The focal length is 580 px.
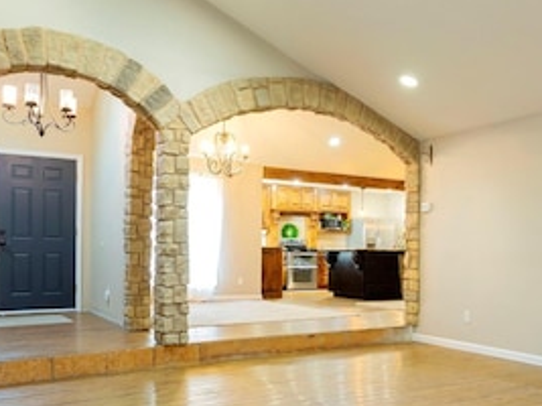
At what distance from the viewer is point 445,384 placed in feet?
15.1

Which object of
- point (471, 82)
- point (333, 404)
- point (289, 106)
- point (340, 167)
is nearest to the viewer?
point (333, 404)

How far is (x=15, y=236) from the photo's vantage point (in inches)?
353

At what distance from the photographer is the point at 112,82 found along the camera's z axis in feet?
19.0

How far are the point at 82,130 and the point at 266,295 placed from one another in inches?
169

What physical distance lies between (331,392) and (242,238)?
676cm

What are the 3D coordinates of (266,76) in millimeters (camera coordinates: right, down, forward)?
(19, -1304, 6445)

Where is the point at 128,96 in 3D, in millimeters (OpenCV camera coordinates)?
(-1224, -942, 5897)

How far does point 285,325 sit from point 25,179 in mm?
4359

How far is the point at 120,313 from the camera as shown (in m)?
7.63

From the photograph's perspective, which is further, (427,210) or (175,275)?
(427,210)

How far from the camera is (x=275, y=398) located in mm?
4327

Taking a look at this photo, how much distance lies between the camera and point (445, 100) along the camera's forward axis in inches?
236

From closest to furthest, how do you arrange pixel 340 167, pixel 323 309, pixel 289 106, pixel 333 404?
1. pixel 333 404
2. pixel 289 106
3. pixel 323 309
4. pixel 340 167

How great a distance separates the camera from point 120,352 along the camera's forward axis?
559 centimetres

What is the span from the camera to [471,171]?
6.35 metres

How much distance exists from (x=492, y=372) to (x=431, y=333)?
1.80 m

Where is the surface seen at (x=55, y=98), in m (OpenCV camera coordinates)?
(-2.87, -1.40, 9.21)

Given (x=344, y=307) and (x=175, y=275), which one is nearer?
(x=175, y=275)

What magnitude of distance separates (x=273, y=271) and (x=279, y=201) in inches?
94.3

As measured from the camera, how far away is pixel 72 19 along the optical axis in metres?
5.75

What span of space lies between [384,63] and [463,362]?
3.10m
